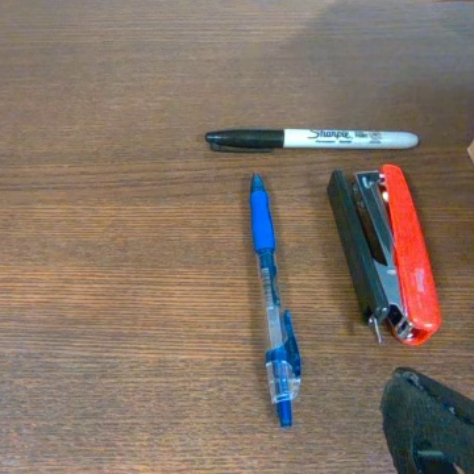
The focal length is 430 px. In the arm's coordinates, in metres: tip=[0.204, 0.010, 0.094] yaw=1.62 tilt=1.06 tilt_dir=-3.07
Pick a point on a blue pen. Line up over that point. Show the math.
Blue pen: at (282, 349)
Going straight down, the gripper lands at: (189, 459)
Error right in the image ~ 0.044 m
Error up in the image ~ 0.045 m
Image right, in the arm's axes = (cos(yaw), sin(yaw)) = (cos(1.62), sin(1.62)) = (-0.049, 0.999)
Image up, in the arm's axes = (-sin(yaw), cos(yaw)) = (-0.999, -0.049)
Move = error right * image right + error up * image up = 0.044 * (-0.049, 0.999) + 0.045 * (-0.999, -0.049) = (-0.047, 0.042) m
New position = tip + move = (0.204, 0.010) + (-0.047, 0.042) = (0.157, 0.052) m
Distance to move = sqrt((-0.047)**2 + 0.042**2) = 0.063 m
Lined up before the move (within 0.02 m)? 0.063 >= 0.02, so no
